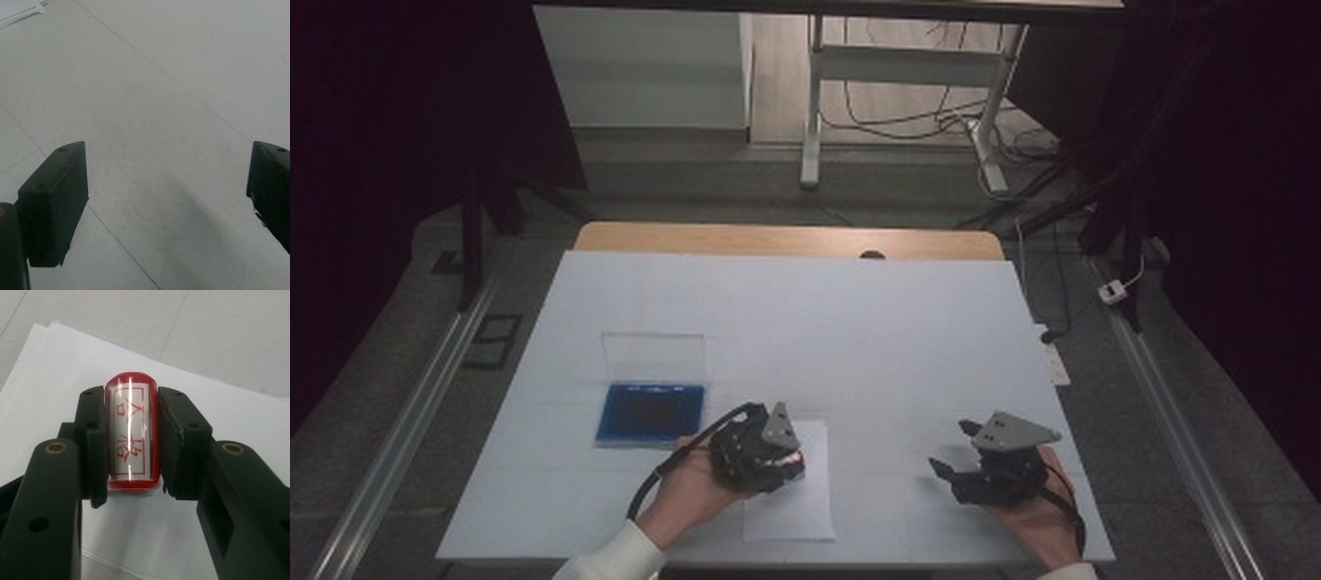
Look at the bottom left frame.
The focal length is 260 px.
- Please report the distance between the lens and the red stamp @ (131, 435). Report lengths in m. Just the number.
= 0.104
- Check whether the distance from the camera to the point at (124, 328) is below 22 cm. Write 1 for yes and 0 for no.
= 1
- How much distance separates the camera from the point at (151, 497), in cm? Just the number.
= 13.0
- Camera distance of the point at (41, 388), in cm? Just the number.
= 13.8
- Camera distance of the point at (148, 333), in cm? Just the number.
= 15.4
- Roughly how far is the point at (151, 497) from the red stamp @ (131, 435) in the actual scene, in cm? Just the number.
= 4.1
